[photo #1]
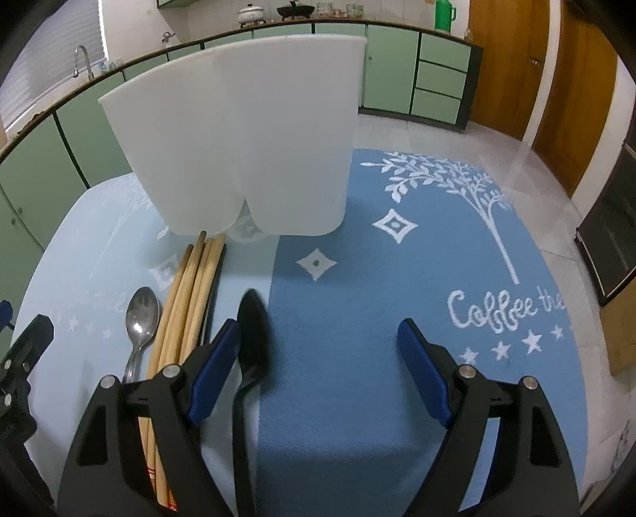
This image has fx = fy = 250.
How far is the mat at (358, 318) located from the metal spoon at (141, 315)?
132 mm
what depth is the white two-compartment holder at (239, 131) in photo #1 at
104 mm
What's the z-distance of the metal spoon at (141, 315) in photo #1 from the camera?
120 mm
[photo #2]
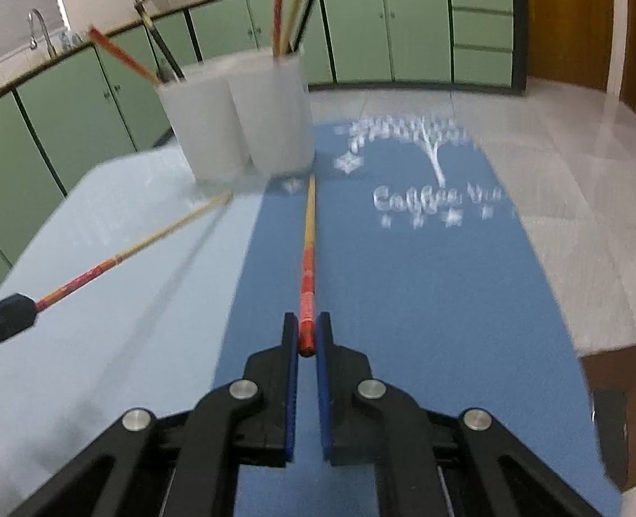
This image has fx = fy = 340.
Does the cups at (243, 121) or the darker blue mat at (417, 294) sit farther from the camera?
the cups
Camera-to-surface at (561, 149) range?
1198 mm
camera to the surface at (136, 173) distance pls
423 mm
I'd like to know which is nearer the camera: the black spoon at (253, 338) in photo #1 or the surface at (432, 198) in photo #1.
the black spoon at (253, 338) in photo #1
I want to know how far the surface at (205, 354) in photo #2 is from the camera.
209 mm
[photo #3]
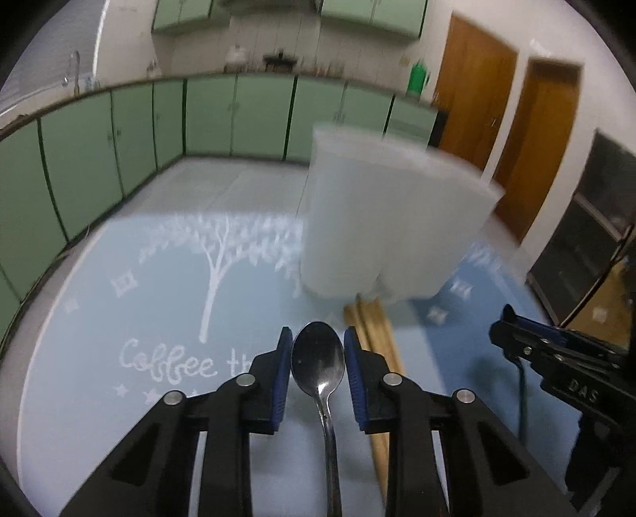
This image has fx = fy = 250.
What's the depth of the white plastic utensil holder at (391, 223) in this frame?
149 mm
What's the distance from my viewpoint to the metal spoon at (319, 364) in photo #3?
113 mm
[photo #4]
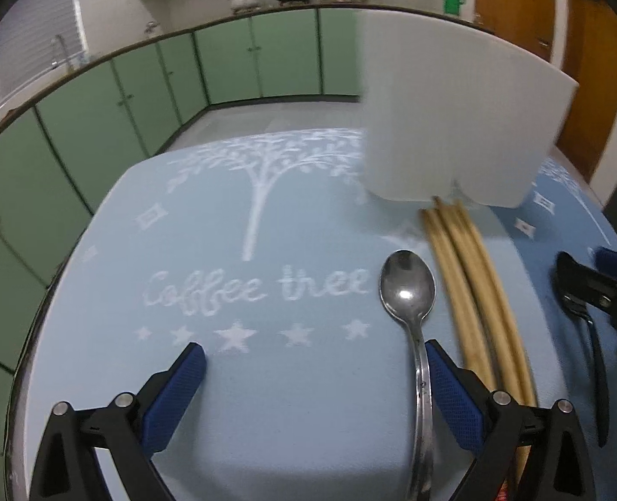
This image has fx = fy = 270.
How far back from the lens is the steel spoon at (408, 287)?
119 mm
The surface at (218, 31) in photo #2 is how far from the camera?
1819 mm
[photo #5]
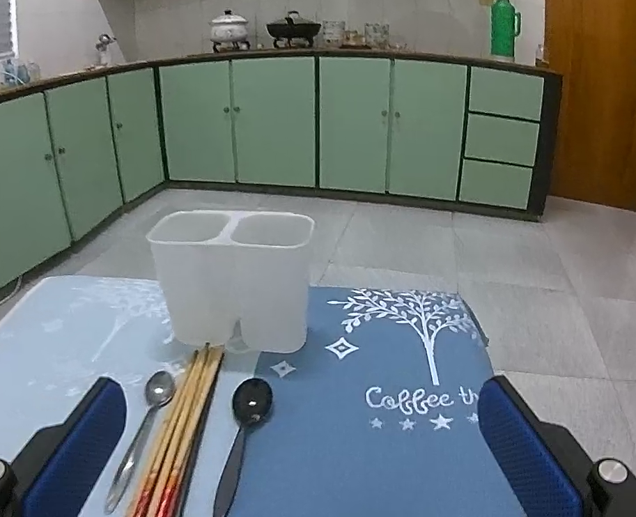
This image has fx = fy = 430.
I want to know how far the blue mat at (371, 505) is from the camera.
268 mm
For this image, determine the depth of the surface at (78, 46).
2080 mm
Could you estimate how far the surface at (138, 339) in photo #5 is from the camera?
430 mm
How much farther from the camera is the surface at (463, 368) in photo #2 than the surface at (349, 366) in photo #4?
70 mm
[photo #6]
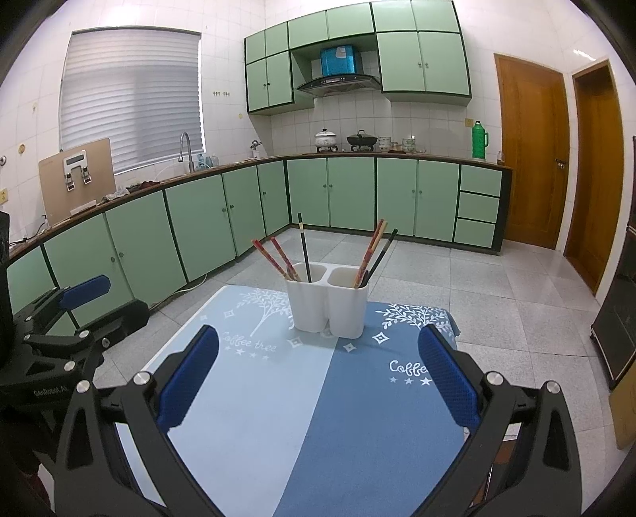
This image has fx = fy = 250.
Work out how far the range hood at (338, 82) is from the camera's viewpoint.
1817 mm
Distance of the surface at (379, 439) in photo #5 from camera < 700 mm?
yes
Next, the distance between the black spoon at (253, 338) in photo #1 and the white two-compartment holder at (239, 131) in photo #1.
105 mm
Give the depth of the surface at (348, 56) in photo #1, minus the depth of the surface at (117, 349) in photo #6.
-941 mm
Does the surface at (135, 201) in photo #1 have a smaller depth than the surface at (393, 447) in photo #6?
yes
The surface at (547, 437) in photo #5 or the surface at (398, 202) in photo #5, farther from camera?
the surface at (398, 202) in photo #5
